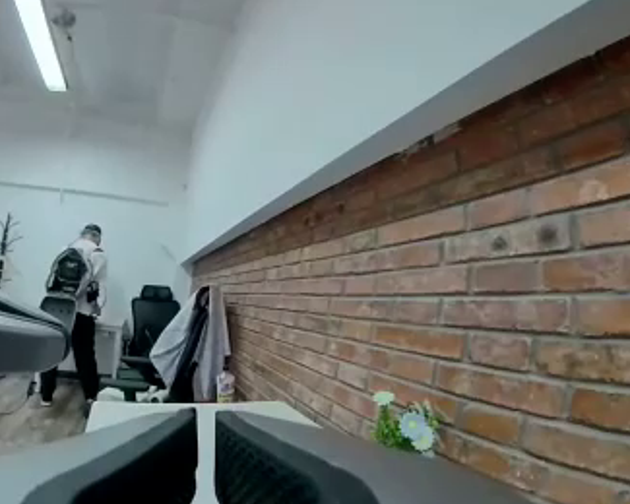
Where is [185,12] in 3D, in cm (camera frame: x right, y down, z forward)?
(-84.8, -191.5, 175.2)

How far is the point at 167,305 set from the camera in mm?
2727

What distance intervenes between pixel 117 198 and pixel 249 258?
7.142 ft

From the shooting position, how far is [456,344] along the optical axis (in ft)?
1.83

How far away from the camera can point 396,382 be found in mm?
650

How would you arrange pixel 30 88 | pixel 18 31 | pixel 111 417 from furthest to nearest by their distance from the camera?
pixel 30 88 → pixel 18 31 → pixel 111 417

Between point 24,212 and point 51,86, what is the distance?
139.1 centimetres

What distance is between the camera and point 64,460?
0.04m

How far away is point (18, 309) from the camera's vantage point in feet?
0.36

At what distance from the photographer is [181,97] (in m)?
2.71

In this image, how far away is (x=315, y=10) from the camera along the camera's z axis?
855 millimetres

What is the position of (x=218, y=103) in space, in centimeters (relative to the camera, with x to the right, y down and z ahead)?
(-69.4, -119.0, 207.0)

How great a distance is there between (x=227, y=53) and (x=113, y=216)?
2.04m

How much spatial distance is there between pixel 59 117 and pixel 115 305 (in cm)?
239.0

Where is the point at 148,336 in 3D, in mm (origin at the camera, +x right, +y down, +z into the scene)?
(-1609, 867, 2484)

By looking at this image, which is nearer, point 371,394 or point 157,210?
point 371,394

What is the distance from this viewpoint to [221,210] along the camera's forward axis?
161.1 cm

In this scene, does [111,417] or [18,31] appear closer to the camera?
[111,417]

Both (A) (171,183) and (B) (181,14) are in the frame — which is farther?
(A) (171,183)

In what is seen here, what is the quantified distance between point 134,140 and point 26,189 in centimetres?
140.3

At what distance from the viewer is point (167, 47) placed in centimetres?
205.3

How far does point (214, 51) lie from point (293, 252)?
7.191ft

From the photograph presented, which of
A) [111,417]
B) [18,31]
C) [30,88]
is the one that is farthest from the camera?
[30,88]
